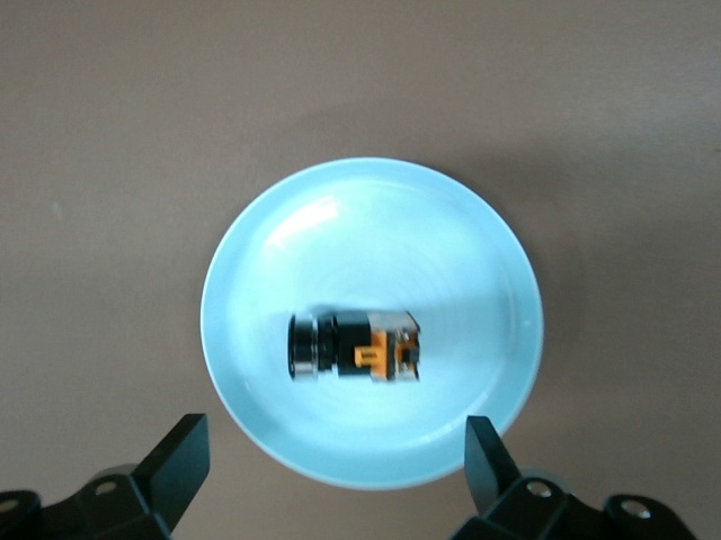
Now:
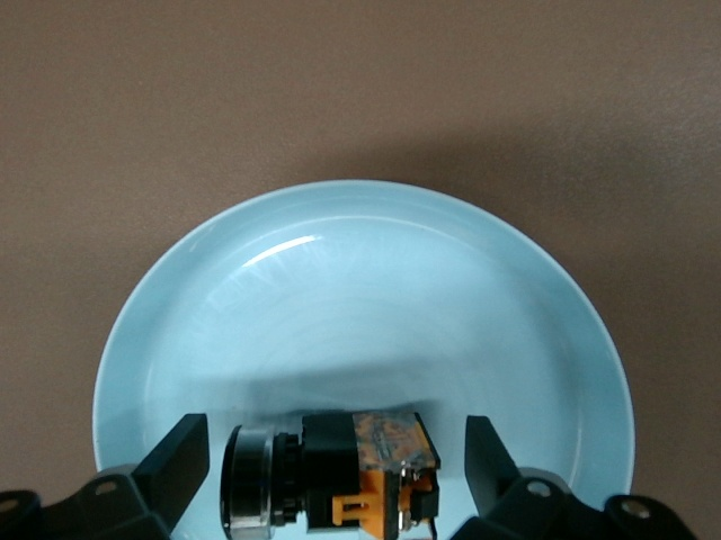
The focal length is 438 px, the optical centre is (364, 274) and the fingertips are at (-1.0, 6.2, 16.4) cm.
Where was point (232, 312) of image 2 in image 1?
[288, 246]
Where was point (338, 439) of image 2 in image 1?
[358, 319]
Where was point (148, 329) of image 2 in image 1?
[233, 260]
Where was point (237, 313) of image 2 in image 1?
[291, 248]
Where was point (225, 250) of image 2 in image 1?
[284, 206]
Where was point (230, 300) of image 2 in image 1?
[287, 239]
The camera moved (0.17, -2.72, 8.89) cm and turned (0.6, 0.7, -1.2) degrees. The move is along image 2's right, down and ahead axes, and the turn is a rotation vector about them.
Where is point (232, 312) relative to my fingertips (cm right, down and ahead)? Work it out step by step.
In image 1: (288, 246)
Lens distortion: small
With the camera's turn undone = (288, 246) rotated by (-0.6, -0.7, 1.2) degrees = (283, 249)
Parallax in y = 249 - 312 = -63 px
Pixels from centre = 249 - 274 = -25 px
Depth = (focal length × move down - pixels from centre × move ahead) / parallax = (438 × (-2.72) - (-25) × 8.89) / (-63) = (-1191.36 - (-222.25)) / (-63) = -969.11 / (-63) = 15.4 cm
Right of the camera = (x - centre x) × depth / focal length = (232 - 364) × 15.4 / 438 = -4.6 cm
Down from the camera = (y - centre y) × depth / focal length = (312 - 274) × 15.4 / 438 = 1.3 cm
Offset = (right, down, depth) - fingertips = (-4.6, 1.3, 15.4) - (-1.0, 6.2, 16.4) = (-3.6, -4.9, -1.0) cm
If I closed now, would that point be between the fingertips? no
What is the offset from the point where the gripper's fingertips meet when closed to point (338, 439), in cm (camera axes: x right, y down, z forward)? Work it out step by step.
In image 1: (358, 319)
Lens distortion: small
With the camera's turn undone = (358, 319) rotated by (-0.6, -0.7, 1.2) degrees = (352, 323)
Parallax in y = 323 - 439 = -116 px
Pixels from centre = 323 - 274 = 49 px
Depth = (focal length × move down - pixels from centre × move ahead) / parallax = (438 × (-2.72) - 49 × 8.89) / (-116) = (-1191.36 - 435.61) / (-116) = -1626.97 / (-116) = 14.0 cm
Right of the camera = (x - centre x) × depth / focal length = (338 - 364) × 14.0 / 438 = -0.8 cm
Down from the camera = (y - centre y) × depth / focal length = (439 - 274) × 14.0 / 438 = 5.3 cm
Offset = (right, down, depth) - fingertips = (-0.8, 5.3, 14.0) - (-1.0, 6.2, 16.4) = (0.2, -0.9, -2.4) cm
If I closed now, would that point be between the fingertips? maybe
